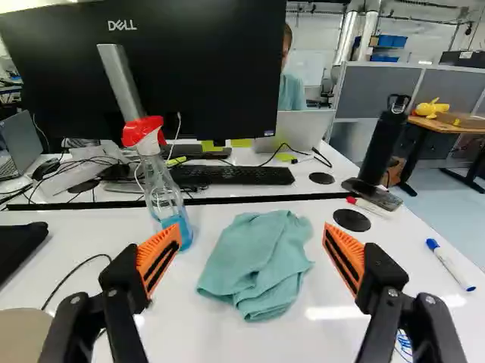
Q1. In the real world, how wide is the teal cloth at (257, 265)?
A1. 18.2 cm.

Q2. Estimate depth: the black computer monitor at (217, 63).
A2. 48.4 cm.

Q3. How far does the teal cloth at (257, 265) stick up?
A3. 3.2 cm.

